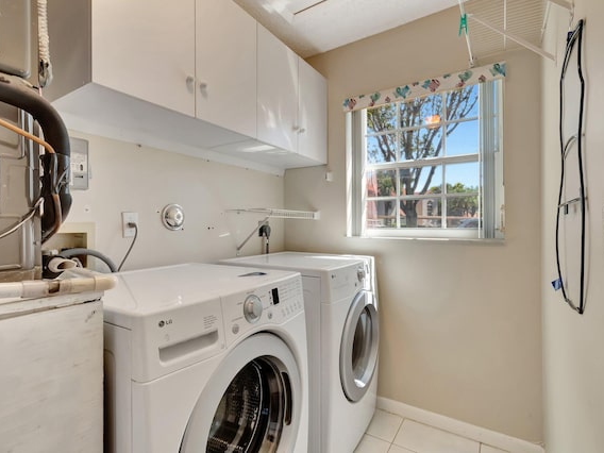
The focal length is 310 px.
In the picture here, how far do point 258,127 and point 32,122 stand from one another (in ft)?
3.73

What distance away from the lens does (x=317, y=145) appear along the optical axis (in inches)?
88.9

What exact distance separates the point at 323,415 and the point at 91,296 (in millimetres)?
1243

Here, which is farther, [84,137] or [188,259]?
[188,259]

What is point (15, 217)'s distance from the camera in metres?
0.62

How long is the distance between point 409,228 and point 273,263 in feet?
3.38

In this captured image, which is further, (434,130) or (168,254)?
(434,130)

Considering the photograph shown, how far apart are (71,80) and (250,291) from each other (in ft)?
3.23

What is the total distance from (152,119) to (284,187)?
4.35 feet

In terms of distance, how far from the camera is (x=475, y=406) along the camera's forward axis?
1856mm

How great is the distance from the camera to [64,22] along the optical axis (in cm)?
111

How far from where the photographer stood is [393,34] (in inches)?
83.6

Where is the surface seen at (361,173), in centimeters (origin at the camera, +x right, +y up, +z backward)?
(44, 40, -233)

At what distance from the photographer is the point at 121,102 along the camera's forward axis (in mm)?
1205

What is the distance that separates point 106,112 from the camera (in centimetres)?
130

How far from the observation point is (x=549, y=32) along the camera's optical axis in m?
1.35

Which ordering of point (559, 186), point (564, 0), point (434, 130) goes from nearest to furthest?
1. point (564, 0)
2. point (559, 186)
3. point (434, 130)

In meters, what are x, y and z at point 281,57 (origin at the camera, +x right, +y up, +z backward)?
(-0.12, 1.01, -1.87)

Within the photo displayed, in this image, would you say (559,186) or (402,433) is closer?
(559,186)

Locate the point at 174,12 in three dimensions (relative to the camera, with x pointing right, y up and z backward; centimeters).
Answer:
(-52, 87, -127)

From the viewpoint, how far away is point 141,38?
1.17m

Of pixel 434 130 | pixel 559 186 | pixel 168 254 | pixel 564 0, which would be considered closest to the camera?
pixel 564 0

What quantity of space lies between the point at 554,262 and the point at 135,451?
5.23ft
